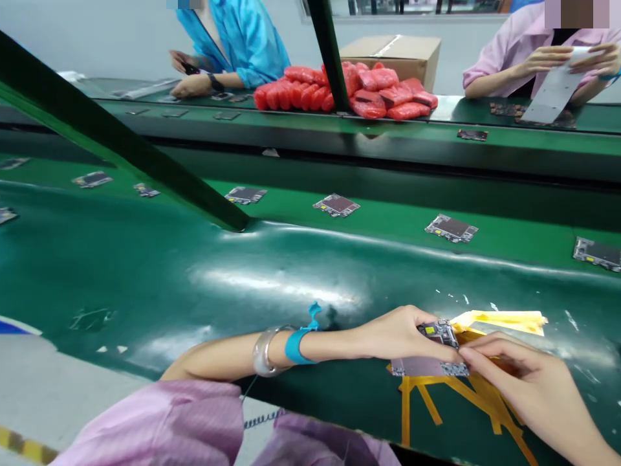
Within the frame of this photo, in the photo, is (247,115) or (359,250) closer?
(359,250)

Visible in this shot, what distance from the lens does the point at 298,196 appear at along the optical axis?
548 mm

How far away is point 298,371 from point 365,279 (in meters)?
0.185

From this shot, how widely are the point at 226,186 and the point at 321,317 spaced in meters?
0.511

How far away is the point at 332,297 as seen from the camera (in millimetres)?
357

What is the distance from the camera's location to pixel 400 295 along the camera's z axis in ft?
1.027

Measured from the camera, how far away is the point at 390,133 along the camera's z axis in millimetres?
625

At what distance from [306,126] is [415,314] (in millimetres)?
874

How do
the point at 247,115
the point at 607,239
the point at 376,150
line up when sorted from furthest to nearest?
1. the point at 247,115
2. the point at 376,150
3. the point at 607,239

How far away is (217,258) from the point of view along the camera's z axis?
1.620ft

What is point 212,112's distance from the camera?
3.315ft

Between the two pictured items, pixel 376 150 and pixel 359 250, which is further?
pixel 376 150

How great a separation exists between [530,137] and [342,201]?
0.657m

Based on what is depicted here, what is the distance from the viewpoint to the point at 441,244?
333mm

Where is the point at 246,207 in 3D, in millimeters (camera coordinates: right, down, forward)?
(-139, -81, 567)

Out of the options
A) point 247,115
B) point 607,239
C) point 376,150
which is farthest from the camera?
point 247,115

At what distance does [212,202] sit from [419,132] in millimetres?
642

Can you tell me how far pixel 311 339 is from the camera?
243 mm

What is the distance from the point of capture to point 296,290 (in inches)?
15.33

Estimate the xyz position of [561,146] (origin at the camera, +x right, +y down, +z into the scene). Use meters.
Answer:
(0.699, -0.338, 0.370)

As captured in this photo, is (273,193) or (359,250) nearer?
(359,250)

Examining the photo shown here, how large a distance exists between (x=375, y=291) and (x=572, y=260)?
0.373 m

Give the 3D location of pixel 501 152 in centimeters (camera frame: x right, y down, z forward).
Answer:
(51.9, -30.8, 42.2)
